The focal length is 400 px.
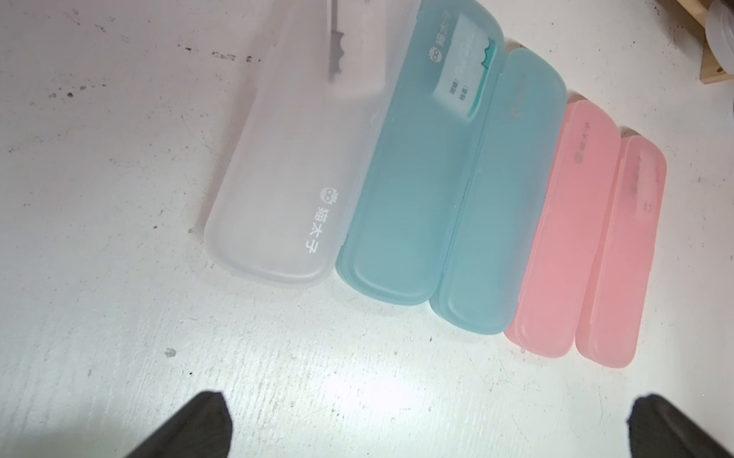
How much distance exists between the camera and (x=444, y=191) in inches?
11.35

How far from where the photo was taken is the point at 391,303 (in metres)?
0.279

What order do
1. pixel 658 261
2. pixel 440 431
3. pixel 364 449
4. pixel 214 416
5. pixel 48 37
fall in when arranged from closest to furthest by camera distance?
pixel 214 416
pixel 48 37
pixel 364 449
pixel 440 431
pixel 658 261

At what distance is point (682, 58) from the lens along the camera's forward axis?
1.336 ft

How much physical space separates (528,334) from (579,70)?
0.780ft

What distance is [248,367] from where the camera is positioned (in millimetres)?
262

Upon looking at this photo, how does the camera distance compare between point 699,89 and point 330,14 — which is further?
point 699,89

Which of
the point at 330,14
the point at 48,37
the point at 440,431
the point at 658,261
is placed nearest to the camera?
the point at 48,37

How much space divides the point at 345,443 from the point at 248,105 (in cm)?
21.2

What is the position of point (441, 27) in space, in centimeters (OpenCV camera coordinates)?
(5.5, -13.7, 27.6)

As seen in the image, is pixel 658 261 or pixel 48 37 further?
pixel 658 261

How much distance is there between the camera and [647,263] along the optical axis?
0.386 m

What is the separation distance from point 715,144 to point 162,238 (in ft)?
1.965

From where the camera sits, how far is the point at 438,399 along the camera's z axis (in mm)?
312

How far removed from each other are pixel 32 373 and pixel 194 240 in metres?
0.085

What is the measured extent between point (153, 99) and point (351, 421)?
219 mm

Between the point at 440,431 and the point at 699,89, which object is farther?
the point at 699,89

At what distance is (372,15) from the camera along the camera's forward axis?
25.9cm

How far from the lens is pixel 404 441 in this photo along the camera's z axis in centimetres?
30.3

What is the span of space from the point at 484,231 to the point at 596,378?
209 mm

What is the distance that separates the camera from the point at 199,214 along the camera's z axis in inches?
9.72

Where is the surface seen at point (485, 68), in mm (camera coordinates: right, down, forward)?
(92, -116, 291)

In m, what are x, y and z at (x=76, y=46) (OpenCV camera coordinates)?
(-0.140, -0.086, 0.221)
